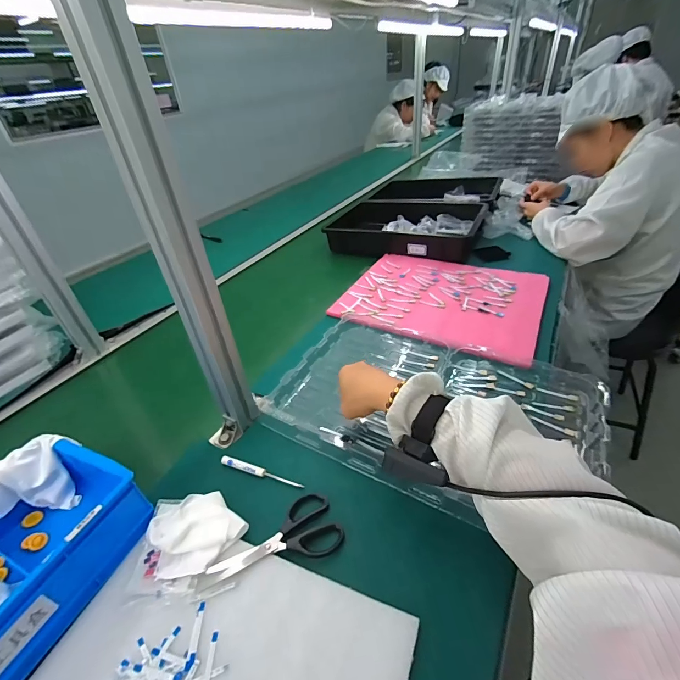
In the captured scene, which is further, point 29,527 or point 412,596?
point 29,527

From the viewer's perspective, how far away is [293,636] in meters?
0.357

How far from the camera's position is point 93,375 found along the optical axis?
0.791 metres

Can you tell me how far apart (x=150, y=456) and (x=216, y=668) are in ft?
2.116

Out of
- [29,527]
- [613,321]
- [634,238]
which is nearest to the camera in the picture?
[29,527]

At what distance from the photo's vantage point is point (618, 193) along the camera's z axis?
0.881 meters

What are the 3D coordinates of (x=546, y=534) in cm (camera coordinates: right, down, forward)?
(16.2, 15.3, 28.2)

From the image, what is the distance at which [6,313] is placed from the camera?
26.53 inches

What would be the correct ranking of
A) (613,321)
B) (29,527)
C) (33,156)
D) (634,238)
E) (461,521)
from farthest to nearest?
(613,321)
(634,238)
(33,156)
(29,527)
(461,521)

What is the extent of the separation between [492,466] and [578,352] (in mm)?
754

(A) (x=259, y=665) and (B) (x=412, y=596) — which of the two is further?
(B) (x=412, y=596)

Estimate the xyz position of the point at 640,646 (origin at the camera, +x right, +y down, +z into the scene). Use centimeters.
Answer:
(16.0, 16.3, 19.1)

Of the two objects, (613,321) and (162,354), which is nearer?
(162,354)

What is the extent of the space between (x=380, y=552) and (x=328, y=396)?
0.882 feet

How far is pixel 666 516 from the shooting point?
3.672 ft

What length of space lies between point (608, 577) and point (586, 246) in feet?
2.978

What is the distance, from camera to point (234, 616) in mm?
370

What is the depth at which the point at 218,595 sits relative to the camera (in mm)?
384

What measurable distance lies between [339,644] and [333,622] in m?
0.019

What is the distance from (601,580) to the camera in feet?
0.742

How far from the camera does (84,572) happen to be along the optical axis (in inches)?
15.28

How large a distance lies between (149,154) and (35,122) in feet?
1.537

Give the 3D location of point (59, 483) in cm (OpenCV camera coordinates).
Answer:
(-38.5, 19.7, 49.2)
